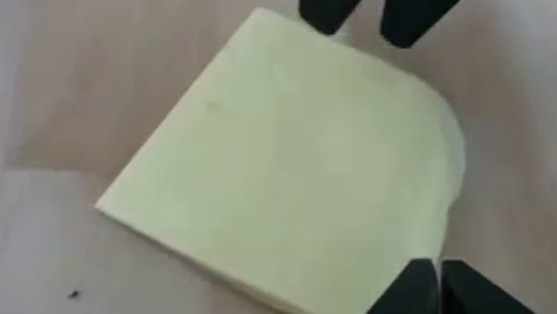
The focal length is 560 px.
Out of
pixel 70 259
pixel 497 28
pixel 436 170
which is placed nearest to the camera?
pixel 70 259

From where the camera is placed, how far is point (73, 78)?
0.499 ft

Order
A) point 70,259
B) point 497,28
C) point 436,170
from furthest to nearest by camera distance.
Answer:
point 497,28 → point 436,170 → point 70,259

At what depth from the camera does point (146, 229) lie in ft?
0.444

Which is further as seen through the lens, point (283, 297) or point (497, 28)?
point (497, 28)

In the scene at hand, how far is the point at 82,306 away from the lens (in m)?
0.126

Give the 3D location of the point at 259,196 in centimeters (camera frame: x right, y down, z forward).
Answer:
(-0.4, 1.0, 14.4)

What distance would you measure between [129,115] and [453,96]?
0.342 ft

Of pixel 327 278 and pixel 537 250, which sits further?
pixel 537 250

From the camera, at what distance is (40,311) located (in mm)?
123

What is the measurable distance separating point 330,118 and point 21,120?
75 millimetres

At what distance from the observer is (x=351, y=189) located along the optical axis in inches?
5.94

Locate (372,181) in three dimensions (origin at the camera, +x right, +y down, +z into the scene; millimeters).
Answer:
(26, 7, 154)

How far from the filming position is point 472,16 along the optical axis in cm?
21.4

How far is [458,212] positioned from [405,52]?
60mm

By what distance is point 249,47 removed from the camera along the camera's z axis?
16.7 cm

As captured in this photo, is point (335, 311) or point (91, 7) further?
point (91, 7)

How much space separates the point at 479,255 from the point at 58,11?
5.24 inches

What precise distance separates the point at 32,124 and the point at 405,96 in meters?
0.100

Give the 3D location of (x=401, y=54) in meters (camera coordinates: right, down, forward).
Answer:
(0.042, -0.035, 0.189)

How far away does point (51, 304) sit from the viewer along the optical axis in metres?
0.124

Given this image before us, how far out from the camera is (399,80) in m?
0.175

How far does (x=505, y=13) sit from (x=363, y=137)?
0.107 m
